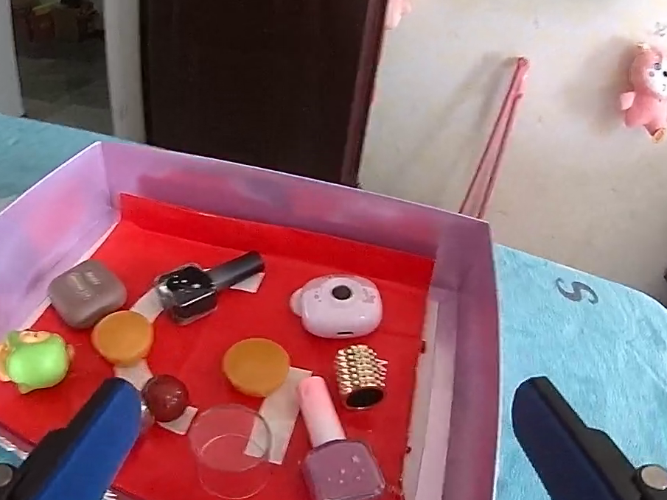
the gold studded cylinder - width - 3 cm
